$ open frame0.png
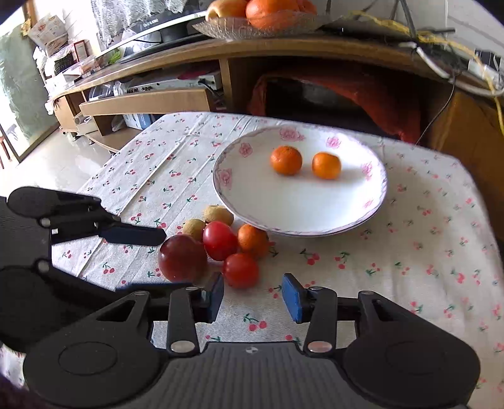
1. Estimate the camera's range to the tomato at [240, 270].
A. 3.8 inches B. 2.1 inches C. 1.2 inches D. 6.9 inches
D. 6.9 inches
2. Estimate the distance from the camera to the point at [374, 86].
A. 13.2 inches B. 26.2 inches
A. 13.2 inches
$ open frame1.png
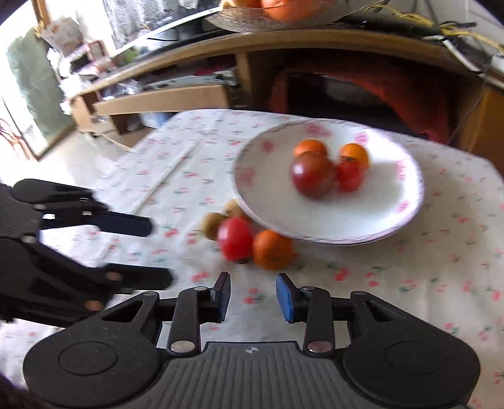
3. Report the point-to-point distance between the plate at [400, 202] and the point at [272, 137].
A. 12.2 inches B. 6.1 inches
B. 6.1 inches
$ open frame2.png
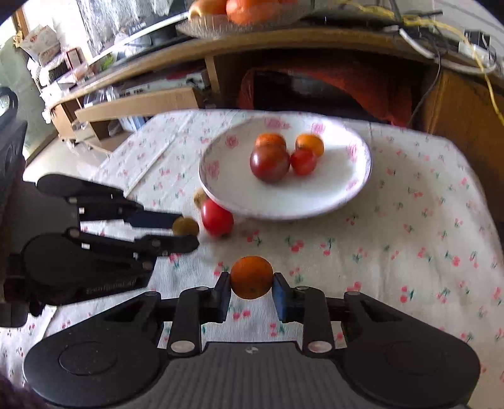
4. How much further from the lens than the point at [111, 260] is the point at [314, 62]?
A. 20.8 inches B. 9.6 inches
B. 9.6 inches
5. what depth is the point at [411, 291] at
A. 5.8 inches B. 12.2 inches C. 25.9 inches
A. 5.8 inches
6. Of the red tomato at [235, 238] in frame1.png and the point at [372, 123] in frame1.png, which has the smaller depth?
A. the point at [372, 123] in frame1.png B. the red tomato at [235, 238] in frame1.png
B. the red tomato at [235, 238] in frame1.png
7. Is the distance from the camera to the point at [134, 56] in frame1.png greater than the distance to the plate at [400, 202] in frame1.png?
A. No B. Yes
B. Yes
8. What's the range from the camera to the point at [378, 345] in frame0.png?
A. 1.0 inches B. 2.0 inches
B. 2.0 inches
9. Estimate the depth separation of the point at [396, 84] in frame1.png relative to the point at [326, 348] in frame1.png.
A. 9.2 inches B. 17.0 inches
A. 9.2 inches
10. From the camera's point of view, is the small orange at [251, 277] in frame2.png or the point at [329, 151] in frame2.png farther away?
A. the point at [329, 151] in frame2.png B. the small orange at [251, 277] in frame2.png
A. the point at [329, 151] in frame2.png
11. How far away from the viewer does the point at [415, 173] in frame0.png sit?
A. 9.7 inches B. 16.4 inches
A. 9.7 inches
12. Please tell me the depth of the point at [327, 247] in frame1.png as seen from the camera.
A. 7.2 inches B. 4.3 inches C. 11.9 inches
A. 7.2 inches
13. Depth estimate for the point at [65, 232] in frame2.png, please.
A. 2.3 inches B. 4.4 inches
B. 4.4 inches
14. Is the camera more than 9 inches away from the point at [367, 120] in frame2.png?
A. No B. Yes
B. Yes
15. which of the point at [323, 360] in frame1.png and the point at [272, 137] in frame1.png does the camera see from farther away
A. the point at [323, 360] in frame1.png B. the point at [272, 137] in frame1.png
B. the point at [272, 137] in frame1.png
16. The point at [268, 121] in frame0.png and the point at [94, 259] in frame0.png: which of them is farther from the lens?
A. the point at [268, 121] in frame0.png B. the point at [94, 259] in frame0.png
A. the point at [268, 121] in frame0.png
